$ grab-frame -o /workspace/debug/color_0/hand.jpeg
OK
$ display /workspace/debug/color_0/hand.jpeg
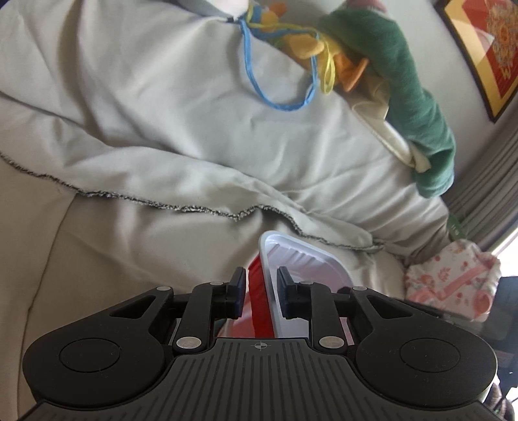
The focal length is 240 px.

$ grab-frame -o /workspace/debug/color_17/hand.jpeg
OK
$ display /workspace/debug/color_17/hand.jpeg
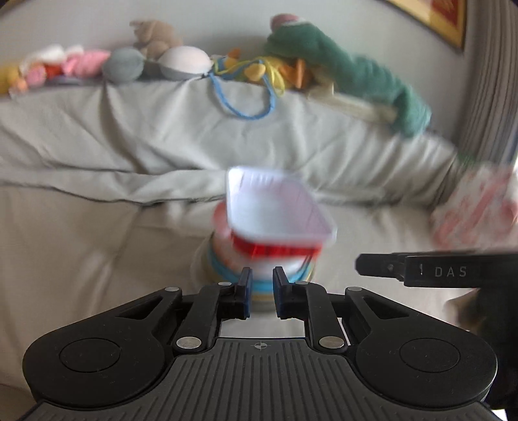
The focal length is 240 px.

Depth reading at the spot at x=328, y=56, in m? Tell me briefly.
Roughly 0.509m.
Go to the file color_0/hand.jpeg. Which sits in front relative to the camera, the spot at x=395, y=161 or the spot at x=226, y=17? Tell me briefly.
Going with the spot at x=226, y=17.
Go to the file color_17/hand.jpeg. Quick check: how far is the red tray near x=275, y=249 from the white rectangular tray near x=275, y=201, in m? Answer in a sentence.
They're about 0.138m apart.
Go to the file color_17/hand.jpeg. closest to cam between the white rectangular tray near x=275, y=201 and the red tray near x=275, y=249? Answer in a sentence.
The red tray is closer.
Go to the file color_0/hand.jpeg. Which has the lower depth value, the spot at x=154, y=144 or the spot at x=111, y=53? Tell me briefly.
The spot at x=111, y=53.
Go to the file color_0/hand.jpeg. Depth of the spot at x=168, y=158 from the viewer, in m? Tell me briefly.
Close to 0.380m.
